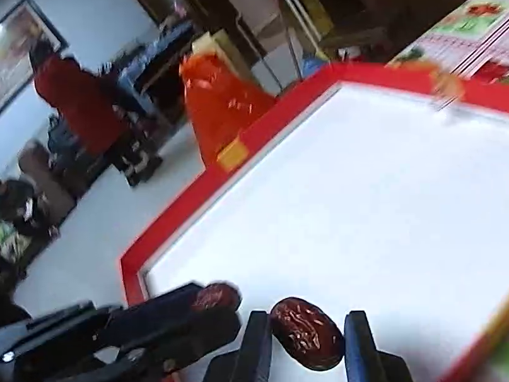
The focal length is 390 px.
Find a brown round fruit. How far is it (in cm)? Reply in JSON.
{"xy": [300, 324], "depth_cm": 12.1}
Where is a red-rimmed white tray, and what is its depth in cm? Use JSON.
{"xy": [359, 196], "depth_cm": 24.4}
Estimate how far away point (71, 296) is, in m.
2.35
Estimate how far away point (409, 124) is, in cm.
26.7
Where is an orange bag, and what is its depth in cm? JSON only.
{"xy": [222, 105], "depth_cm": 93.2}
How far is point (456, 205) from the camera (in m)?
0.20
